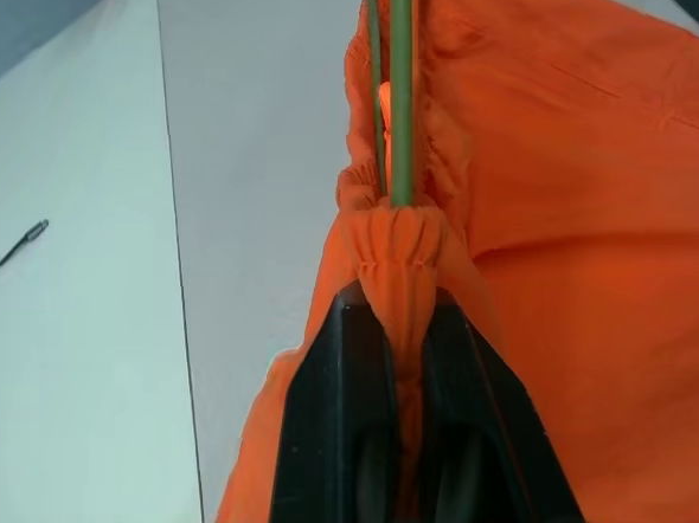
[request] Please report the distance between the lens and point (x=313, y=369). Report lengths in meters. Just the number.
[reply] 0.066
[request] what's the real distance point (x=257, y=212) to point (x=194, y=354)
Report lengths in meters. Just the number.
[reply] 0.110
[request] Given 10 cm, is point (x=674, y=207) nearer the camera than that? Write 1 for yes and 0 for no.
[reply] 0
